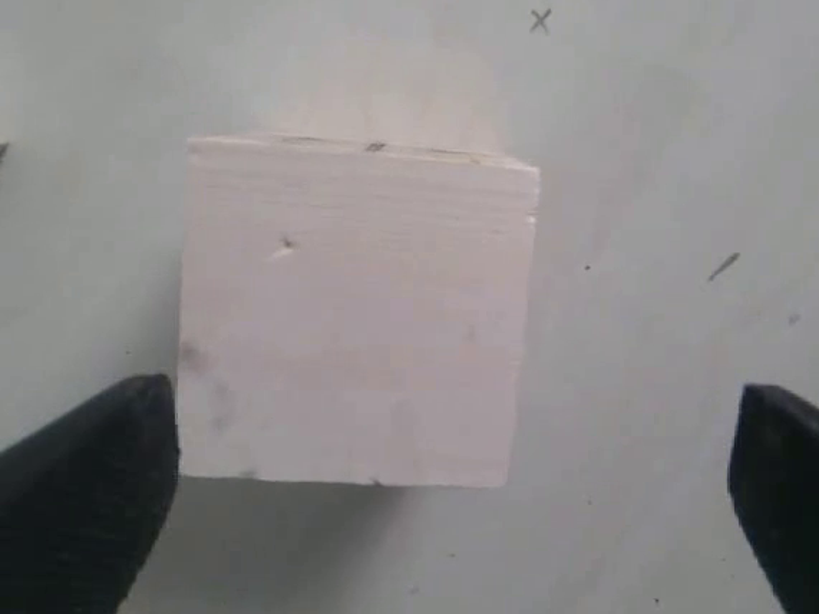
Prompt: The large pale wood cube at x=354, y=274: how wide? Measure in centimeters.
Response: 7.8 cm.

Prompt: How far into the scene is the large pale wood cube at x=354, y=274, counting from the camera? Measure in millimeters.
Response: 162 mm.

